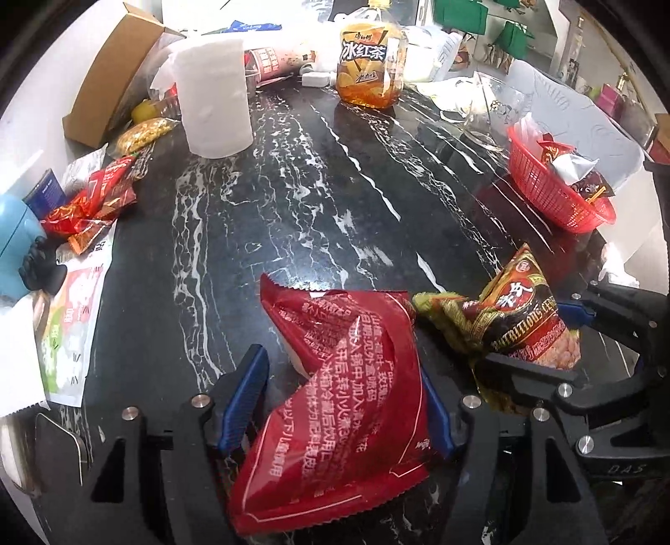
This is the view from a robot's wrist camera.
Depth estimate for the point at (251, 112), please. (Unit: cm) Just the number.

30

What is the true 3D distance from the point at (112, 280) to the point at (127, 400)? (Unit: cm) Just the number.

9

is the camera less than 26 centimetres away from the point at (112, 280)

Yep

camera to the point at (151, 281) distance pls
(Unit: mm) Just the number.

142

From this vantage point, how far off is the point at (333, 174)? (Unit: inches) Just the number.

8

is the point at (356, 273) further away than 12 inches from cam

Nope

